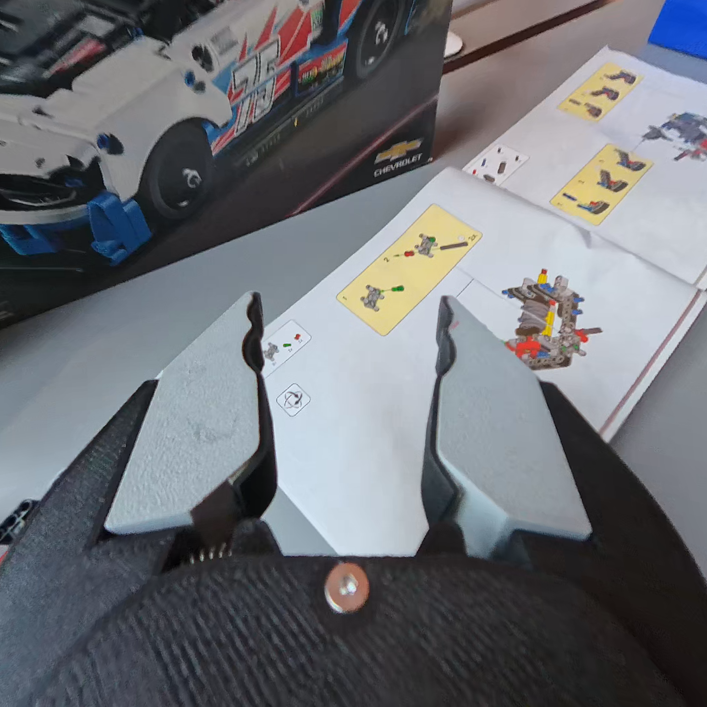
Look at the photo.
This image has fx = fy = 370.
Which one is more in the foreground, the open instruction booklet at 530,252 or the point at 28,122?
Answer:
the point at 28,122
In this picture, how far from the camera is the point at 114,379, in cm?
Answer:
about 24 centimeters
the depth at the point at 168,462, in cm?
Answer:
about 7 centimeters
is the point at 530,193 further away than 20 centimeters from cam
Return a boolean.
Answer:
true
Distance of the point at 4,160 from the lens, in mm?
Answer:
about 183 millimeters
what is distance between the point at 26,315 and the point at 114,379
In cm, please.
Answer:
about 9 centimeters
